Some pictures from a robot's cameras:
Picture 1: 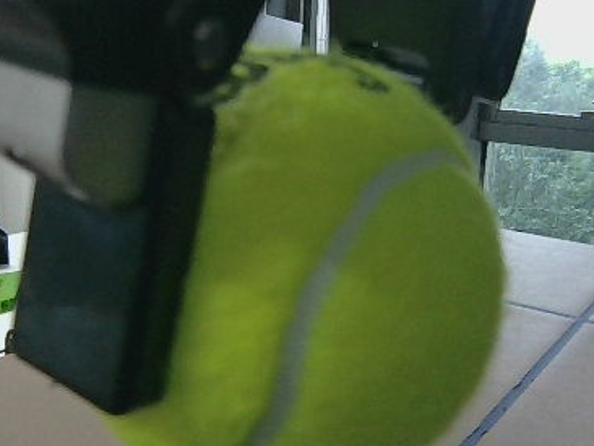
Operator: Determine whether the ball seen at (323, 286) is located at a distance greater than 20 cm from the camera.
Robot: No
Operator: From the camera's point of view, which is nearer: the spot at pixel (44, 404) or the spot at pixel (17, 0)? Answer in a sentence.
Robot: It's the spot at pixel (17, 0).
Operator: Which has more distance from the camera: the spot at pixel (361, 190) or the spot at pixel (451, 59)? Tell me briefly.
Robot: Looks like the spot at pixel (451, 59).
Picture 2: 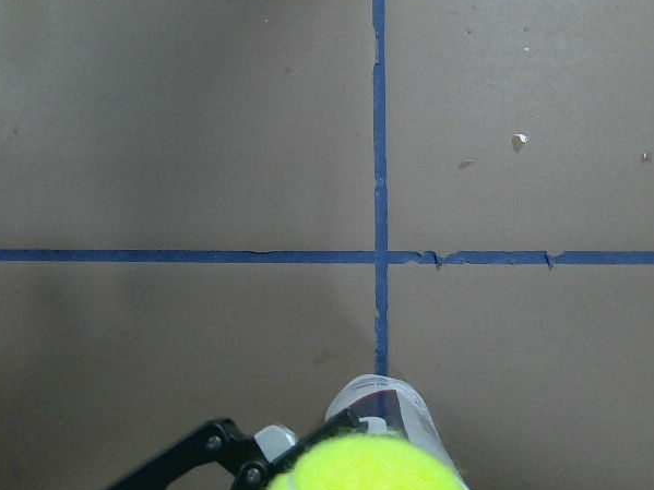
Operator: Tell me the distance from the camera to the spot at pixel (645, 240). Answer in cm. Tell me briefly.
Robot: Maybe 38.2 cm.
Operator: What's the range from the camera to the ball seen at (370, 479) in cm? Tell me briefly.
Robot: 13.3 cm, roughly.
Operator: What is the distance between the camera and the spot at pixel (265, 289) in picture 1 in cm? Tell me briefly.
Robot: 11.7 cm, roughly.
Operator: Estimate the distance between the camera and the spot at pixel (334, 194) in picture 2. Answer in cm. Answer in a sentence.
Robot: The depth is 41.0 cm.
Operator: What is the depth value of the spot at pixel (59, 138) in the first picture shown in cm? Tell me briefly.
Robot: About 9.9 cm.
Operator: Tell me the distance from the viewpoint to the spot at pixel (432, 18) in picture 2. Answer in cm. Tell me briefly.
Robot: 42.0 cm.
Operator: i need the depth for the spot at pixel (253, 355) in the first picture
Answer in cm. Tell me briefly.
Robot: 11.7 cm.
